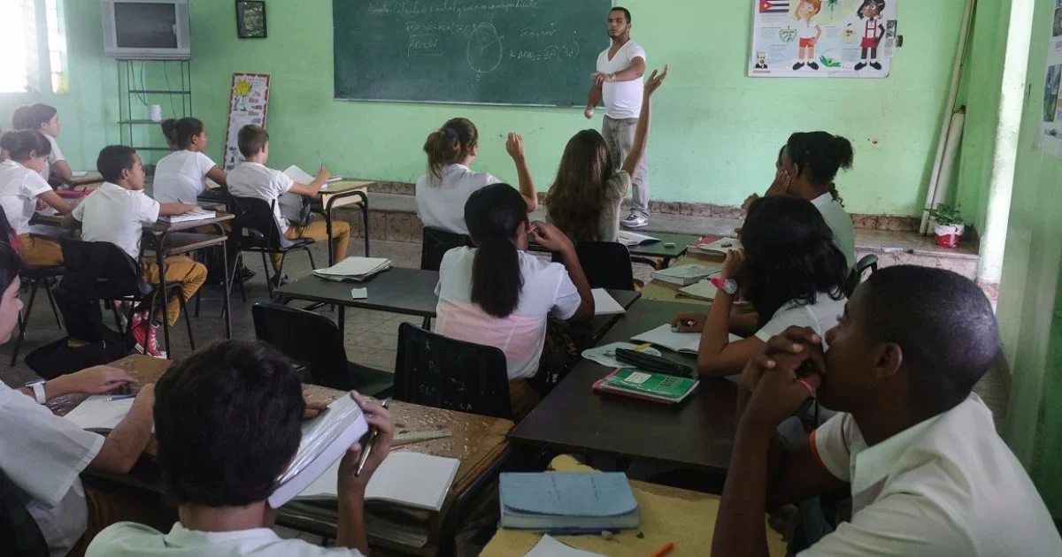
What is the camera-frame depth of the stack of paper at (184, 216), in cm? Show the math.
Edges: (160, 219), (216, 211)
True size parallel to the image plane: about 29.4 cm
Apparent size = sqrt((216 - 160)^2 + (219 - 211)^2) = 57 px
Focal length: about 840 px
Distance from the camera = focal length * true size / apparent size = 840 * 29.4 / 57 = 433.3 cm
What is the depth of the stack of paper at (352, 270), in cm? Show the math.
Edges: (315, 269), (384, 271)
True size parallel to the image plane: about 28.6 cm
Apparent size = sqrt((384 - 315)^2 + (271 - 269)^2) = 69 px
Distance from the camera = focal length * true size / apparent size = 840 * 28.6 / 69 = 348.2 cm
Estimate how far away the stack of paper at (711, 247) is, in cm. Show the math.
Edges: (689, 246), (741, 246)
True size parallel to the image plane: about 25.0 cm
Apparent size = 741 - 689 = 52 px
Distance from the camera = focal length * true size / apparent size = 840 * 25.0 / 52 = 403.8 cm
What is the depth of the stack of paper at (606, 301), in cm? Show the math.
Edges: (594, 309), (625, 309)
True size parallel to the image plane: about 10.8 cm
Apparent size = 625 - 594 = 31 px
Distance from the camera = focal length * true size / apparent size = 840 * 10.8 / 31 = 292.6 cm
